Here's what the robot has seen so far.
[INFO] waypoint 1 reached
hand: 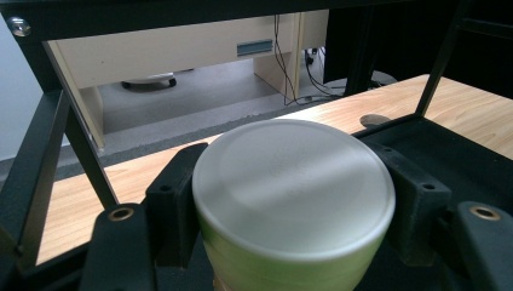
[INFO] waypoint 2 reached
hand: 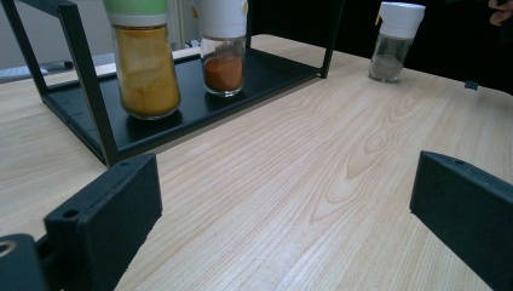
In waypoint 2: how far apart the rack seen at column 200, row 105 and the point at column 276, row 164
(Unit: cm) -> 14.5 cm.
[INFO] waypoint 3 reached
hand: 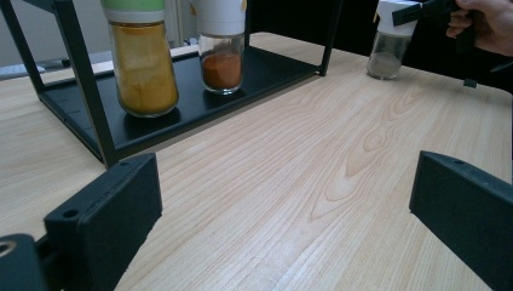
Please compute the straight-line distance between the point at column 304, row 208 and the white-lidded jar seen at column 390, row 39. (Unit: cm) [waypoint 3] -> 40.4 cm.
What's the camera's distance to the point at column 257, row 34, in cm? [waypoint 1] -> 152.2 cm.
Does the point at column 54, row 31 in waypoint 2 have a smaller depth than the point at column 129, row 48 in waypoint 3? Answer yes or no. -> No.
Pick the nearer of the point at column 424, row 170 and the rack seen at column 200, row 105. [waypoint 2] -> The point at column 424, row 170.
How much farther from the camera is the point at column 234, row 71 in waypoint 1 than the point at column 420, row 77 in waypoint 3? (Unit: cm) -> 185.0 cm.
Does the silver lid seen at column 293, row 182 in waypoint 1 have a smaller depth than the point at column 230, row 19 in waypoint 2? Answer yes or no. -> Yes.
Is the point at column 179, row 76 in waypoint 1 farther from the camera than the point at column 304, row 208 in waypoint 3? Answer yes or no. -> Yes.
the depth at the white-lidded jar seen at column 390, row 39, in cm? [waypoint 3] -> 47.7 cm.
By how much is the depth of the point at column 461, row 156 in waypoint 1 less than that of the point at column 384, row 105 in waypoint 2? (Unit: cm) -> 13.8 cm.
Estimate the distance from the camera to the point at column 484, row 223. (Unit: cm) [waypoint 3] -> 6.8 cm.
